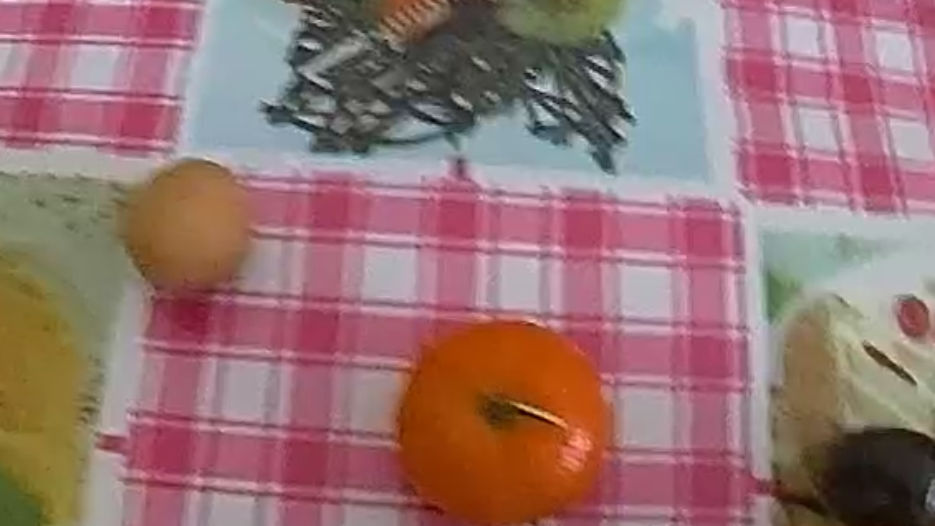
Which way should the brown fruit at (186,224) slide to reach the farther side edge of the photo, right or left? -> right
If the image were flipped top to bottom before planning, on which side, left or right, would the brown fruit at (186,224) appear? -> left
